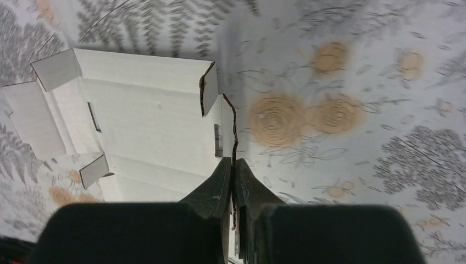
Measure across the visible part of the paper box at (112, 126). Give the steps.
Actual span ≈ 18.8 cm
Endpoints: (10, 117), (234, 138)
Span in the image = √((234 - 10)² + (138 - 117)²) = 225 px
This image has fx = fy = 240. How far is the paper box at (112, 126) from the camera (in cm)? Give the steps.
Distance = focal length · actual span / span in the image = 240 · 18.8 / 225 = 20.1 cm
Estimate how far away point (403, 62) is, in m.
0.139
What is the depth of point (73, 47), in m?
0.189
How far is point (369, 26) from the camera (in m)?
0.134
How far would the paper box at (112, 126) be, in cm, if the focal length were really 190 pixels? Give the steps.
Distance = focal length · actual span / span in the image = 190 · 18.8 / 225 = 15.9 cm
